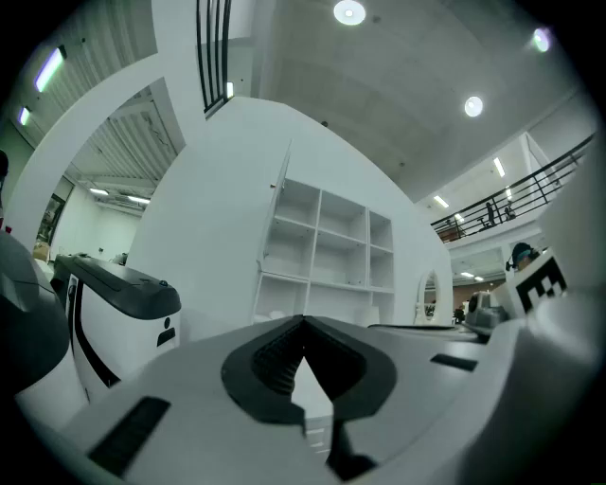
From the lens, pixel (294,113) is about 172.7 centimetres away.
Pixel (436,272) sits 126.4 centimetres from the camera.
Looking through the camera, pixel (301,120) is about 167.7 centimetres away.
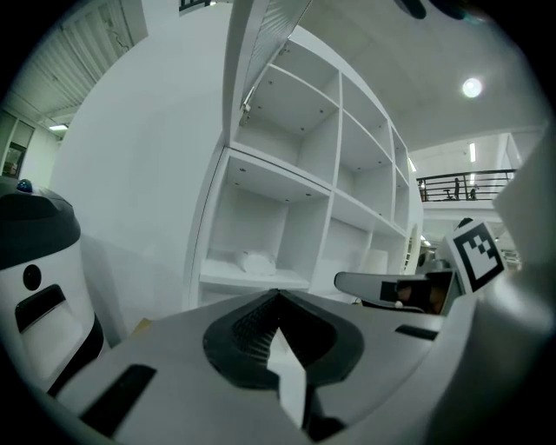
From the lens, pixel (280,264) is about 44.0 centimetres away.
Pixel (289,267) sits 41.9 centimetres from the camera.
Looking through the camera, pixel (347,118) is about 37.4 centimetres away.
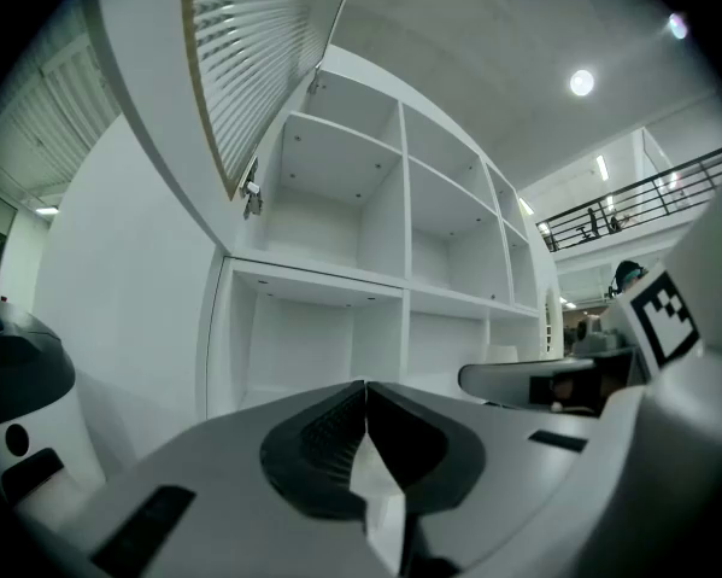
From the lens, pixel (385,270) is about 37.5 centimetres away.
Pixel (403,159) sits 37.0 centimetres from the camera.
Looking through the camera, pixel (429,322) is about 61.3 centimetres away.
